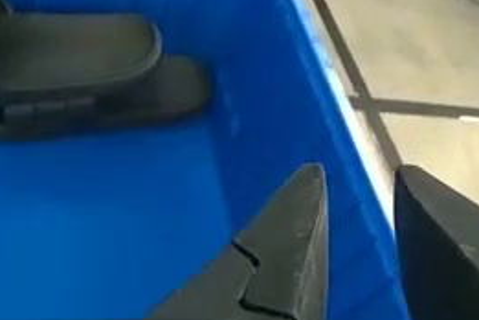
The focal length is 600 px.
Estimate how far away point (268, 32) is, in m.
0.60
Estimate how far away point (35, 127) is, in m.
0.54
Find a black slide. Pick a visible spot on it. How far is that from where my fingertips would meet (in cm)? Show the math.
Where the fingertips would meet: at (373, 186), depth ≈ 10.9 cm
Black slide: at (2, 74), depth ≈ 49.9 cm
Forward = object depth - fingertip depth = 49.9 - 10.9 = 39.0 cm
Right of the fingertips ≈ -27.2 cm
Down from the fingertips ≈ -2.7 cm
Distance = √(forward² + right² + down²) = √(39.0² + (-27.2)² + (-2.7)²) = 47.6 cm
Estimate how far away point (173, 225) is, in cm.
57.5
